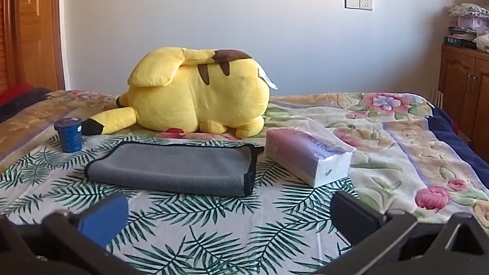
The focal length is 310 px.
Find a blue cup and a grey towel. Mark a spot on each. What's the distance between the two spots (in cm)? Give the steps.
Blue cup: at (68, 127), depth ≈ 60.0 cm
Grey towel: at (186, 168), depth ≈ 54.0 cm
Difference in the image plane ≈ 28.1 cm
Depth difference = 60.0 − 54.0 = 6.0 cm
Distance = √(difference in the image plane² + depth difference²) = √(28.1² + 6.0²) = 28.7 cm
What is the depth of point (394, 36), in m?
1.58
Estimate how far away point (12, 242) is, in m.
0.06
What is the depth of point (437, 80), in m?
1.61
